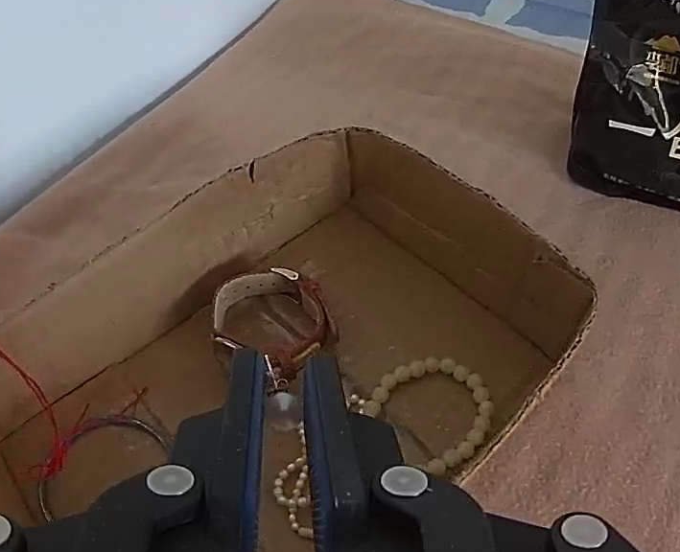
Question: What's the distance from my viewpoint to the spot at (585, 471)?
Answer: 244 mm

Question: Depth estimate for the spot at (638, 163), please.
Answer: 327 mm

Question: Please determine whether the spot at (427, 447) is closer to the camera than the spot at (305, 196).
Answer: yes

